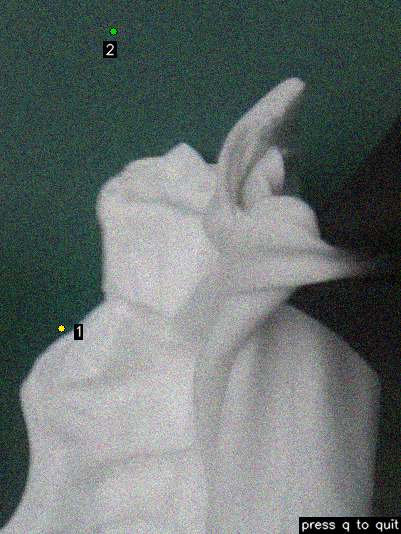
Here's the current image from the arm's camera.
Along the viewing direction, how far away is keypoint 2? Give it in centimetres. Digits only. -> 28.0
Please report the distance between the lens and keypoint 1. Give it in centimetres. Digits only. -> 31.0
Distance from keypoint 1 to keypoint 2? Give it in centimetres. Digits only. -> 19.3
